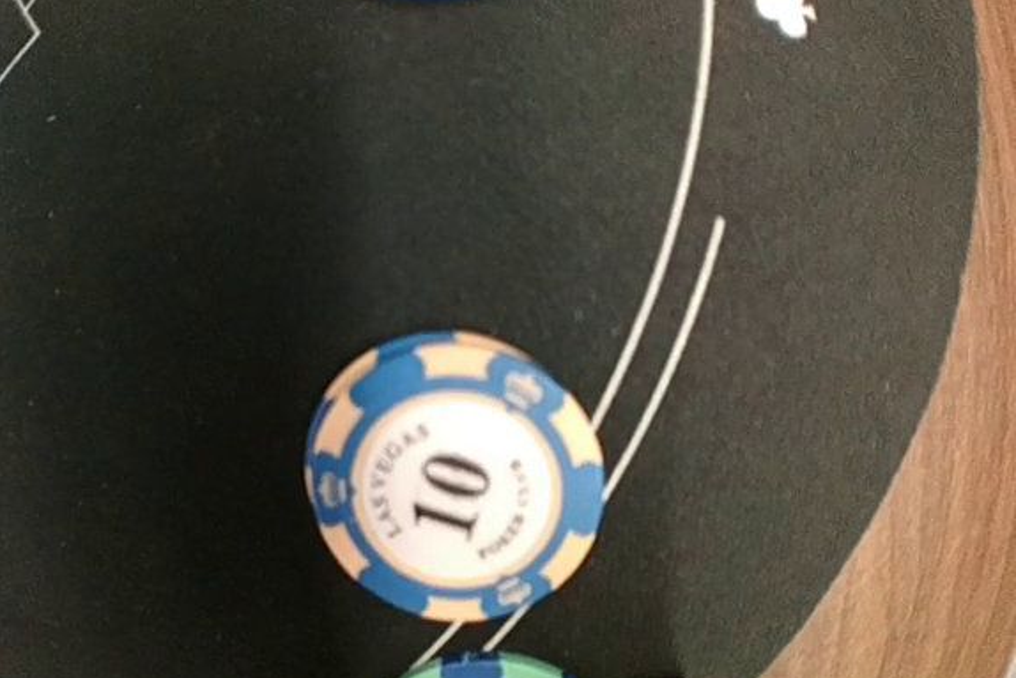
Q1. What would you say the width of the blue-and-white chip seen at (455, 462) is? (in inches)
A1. About 1.6 inches, judging by the image.

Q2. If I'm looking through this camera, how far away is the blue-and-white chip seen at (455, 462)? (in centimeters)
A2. Approximately 7.7 centimeters.

